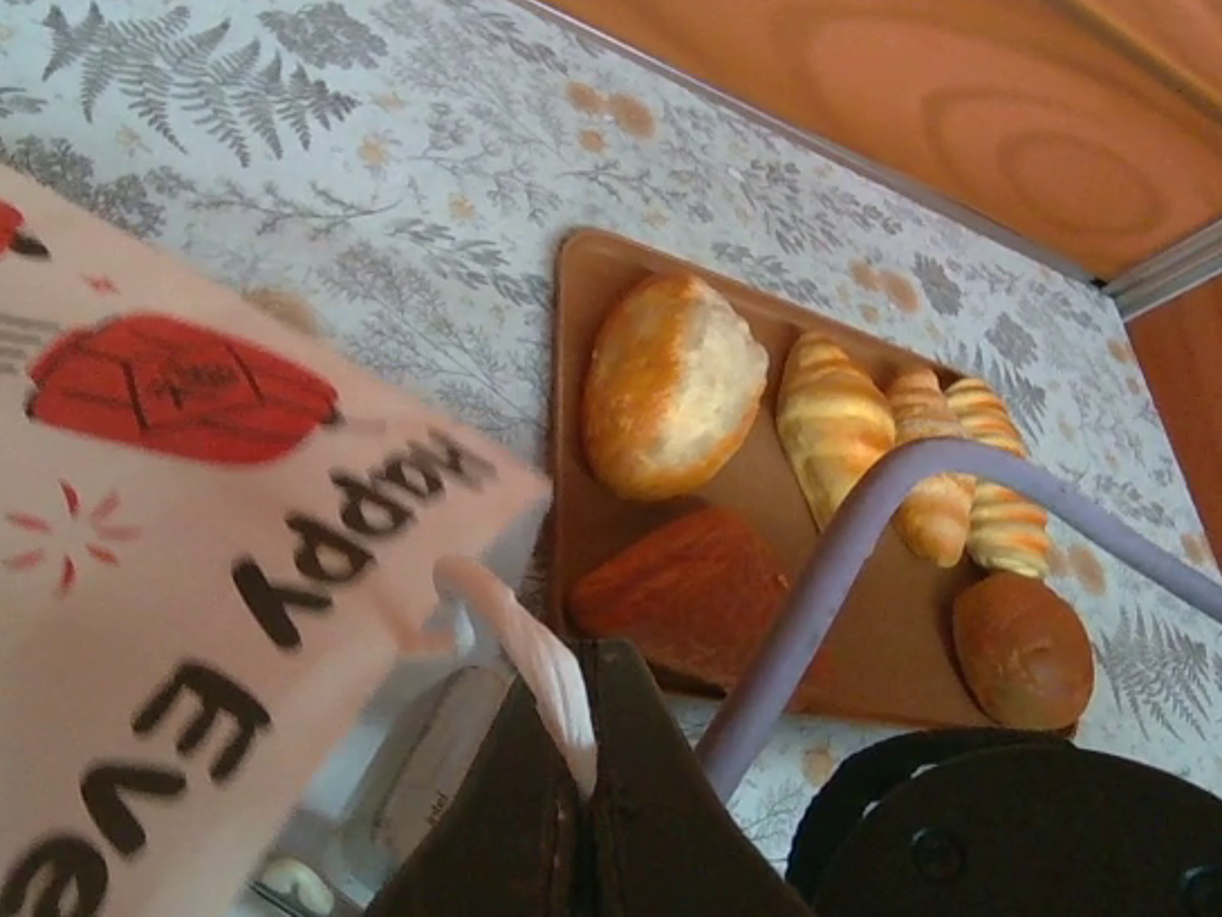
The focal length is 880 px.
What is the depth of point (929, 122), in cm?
77.4
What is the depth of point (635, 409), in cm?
43.6
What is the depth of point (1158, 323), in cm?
91.8
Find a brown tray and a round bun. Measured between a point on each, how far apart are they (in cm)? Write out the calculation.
Brown tray: at (889, 664), depth ≈ 49.9 cm
Round bun: at (1023, 649), depth ≈ 50.3 cm
Offset in the image plane ≈ 8.1 cm
Depth offset = 50.3 - 49.9 = 0.4 cm
Distance = √(offset in the image plane² + depth offset²) = √(8.1² + 0.4²) = 8.1 cm
